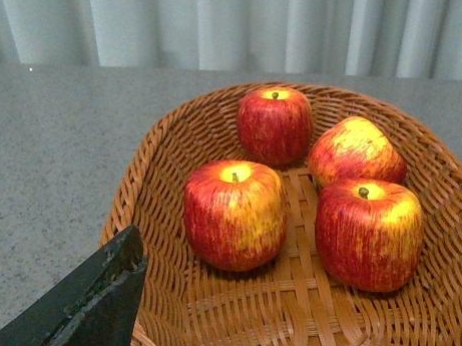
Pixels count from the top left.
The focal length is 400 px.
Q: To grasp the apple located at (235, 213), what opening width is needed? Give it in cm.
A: 6.3 centimeters
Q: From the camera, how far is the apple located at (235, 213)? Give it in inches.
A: 9.2 inches
